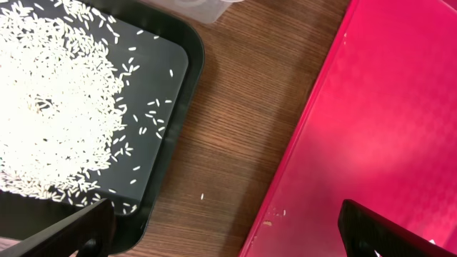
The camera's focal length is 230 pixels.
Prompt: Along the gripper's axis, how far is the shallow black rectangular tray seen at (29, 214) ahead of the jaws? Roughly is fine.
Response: about 7 centimetres

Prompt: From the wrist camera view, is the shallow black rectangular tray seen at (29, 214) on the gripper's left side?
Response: yep

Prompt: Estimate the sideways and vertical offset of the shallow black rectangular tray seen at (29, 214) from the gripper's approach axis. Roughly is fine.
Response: left: 16 centimetres; down: 7 centimetres

